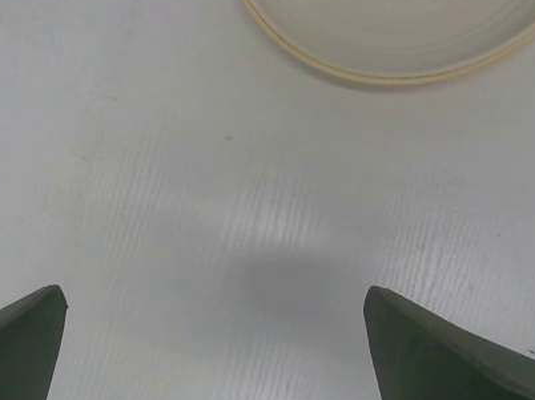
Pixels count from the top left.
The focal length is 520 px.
(1) How far apart are the fingertips and the pale yellow plate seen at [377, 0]?
Solution: roughly 23.7 cm
